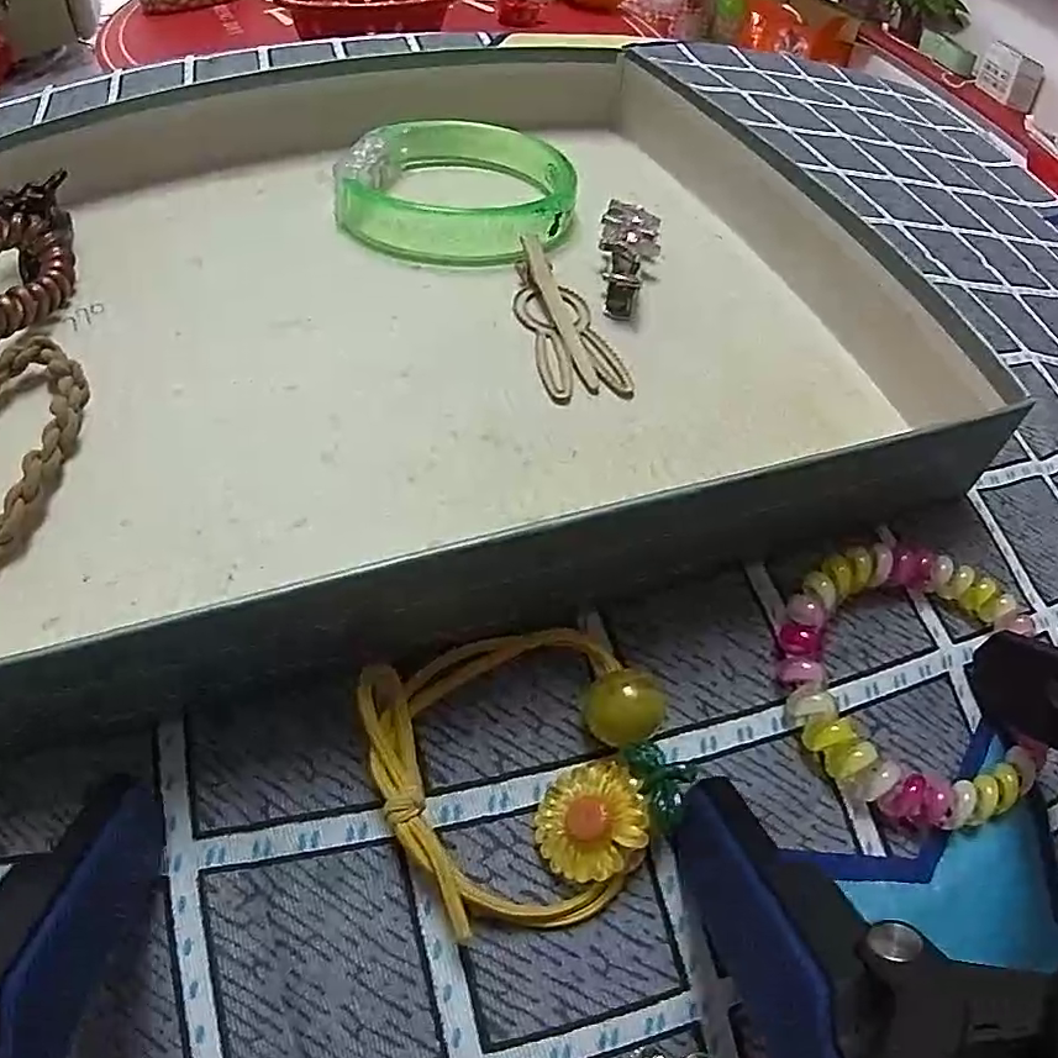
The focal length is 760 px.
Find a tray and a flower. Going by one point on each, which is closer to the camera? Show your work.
Tray: pixel (322, 462), depth ≈ 15.6 cm
Flower: pixel (590, 828), depth ≈ 10.9 cm
Compare the depths: 10.9 < 15.6
Closer to the camera: flower
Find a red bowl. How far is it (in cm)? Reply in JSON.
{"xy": [330, 10], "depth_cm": 52.7}
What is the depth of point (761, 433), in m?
0.164
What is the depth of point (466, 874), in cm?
11.4
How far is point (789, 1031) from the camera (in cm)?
6.8
